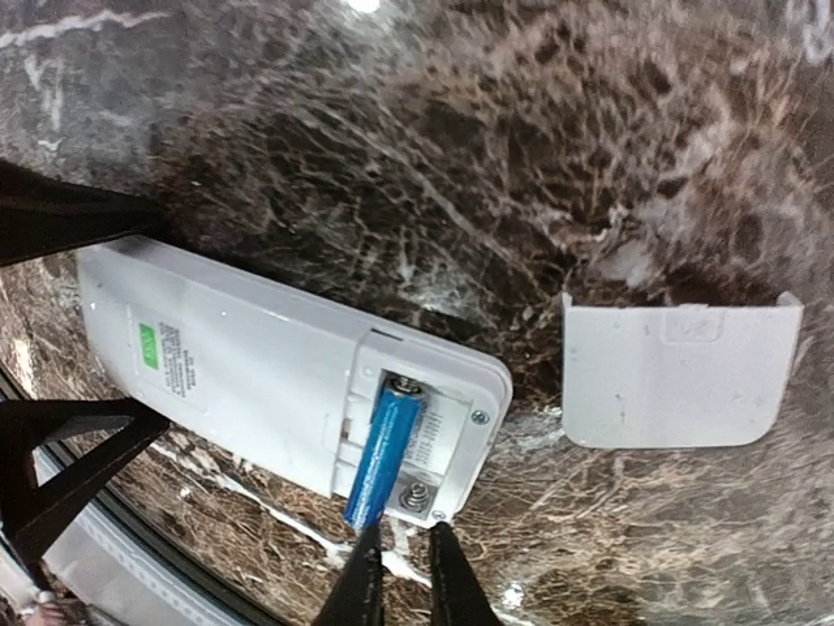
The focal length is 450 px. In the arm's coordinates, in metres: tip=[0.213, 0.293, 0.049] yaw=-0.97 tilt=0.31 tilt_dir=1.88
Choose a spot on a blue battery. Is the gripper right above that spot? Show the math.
Blue battery: pixel (400, 401)
Spot straight below the gripper: (427, 489)
Error right in the image ≈ -0.005 m
Error up in the image ≈ 0.028 m
Image right, in the arm's axes = (cos(yaw), sin(yaw)) = (cos(-0.97), sin(-0.97)) = (0.565, -0.825)
Image up, in the arm's axes = (-sin(yaw), cos(yaw)) = (0.825, 0.565)
Move = error right × image right + error up × image up = -0.005 × (0.565, -0.825) + 0.028 × (0.825, 0.565) = (0.020, 0.020) m
New position = tip + move = (0.213, 0.293) + (0.020, 0.020) = (0.233, 0.313) m
Length of the move = √(0.020² + 0.020²) = 0.028 m
Lined up (within 0.02 m)? 0.028 ≥ 0.02, so no
